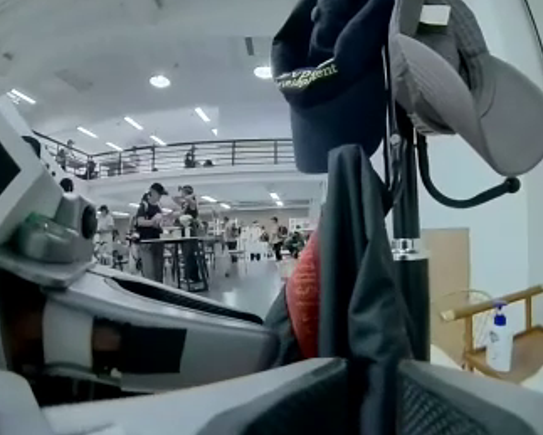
> Which has the larger depth value, the spot at pixel <463, 193> or the spot at pixel <345, 183>?
the spot at pixel <463, 193>
> Is the spot at pixel <441, 289> more in the foreground than the spot at pixel <369, 49>?
no
> i need the depth for the spot at pixel <301, 150>
Answer in centimetres.
29.1 centimetres
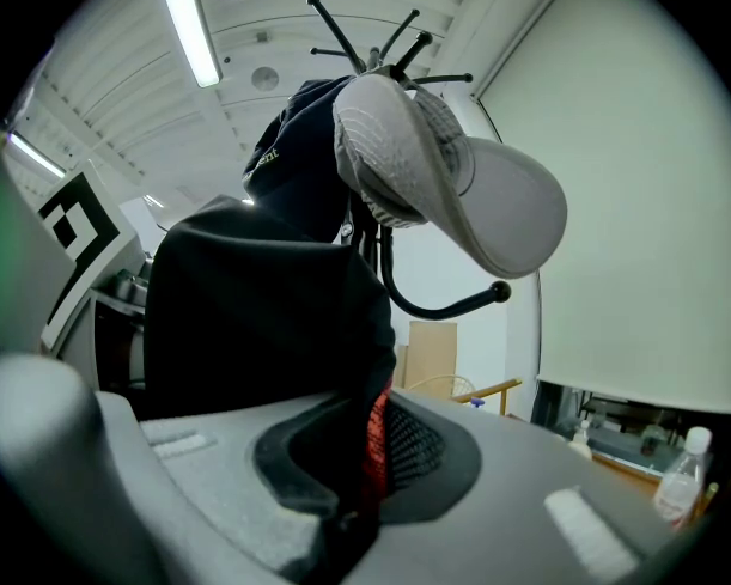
> Which has the larger depth value, the spot at pixel <406, 267> or the spot at pixel <370, 175>?
the spot at pixel <406, 267>
> Is the spot at pixel <400, 263> more in the foreground than the spot at pixel <523, 310>?
no
> i need the depth for the spot at pixel <471, 263>
Answer in centimetres.
88.3 centimetres
